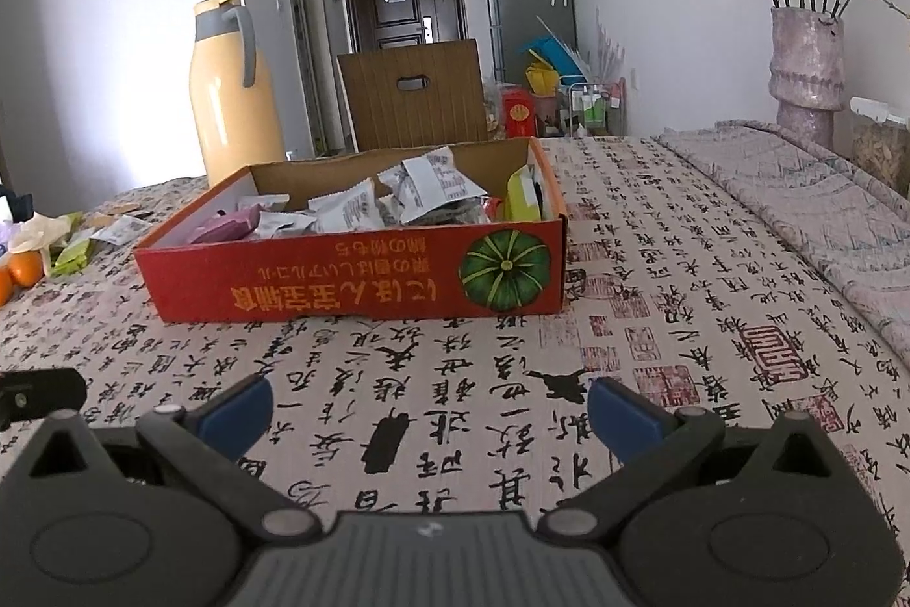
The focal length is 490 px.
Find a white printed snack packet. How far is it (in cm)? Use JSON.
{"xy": [356, 212], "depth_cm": 33.9}
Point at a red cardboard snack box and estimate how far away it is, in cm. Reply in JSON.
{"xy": [497, 268], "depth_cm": 30.2}
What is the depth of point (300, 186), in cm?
52.7
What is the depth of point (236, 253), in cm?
31.6
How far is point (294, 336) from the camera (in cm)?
32.7
